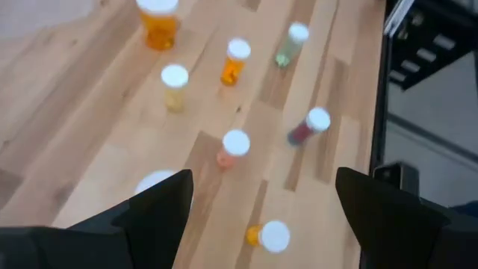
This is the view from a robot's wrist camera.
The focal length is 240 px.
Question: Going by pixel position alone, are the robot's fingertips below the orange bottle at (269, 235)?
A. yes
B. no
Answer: B

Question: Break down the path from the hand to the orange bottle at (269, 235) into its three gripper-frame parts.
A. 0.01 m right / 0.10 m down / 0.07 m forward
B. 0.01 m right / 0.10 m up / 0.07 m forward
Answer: A

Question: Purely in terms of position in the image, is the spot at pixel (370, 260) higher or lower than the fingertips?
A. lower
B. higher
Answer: A

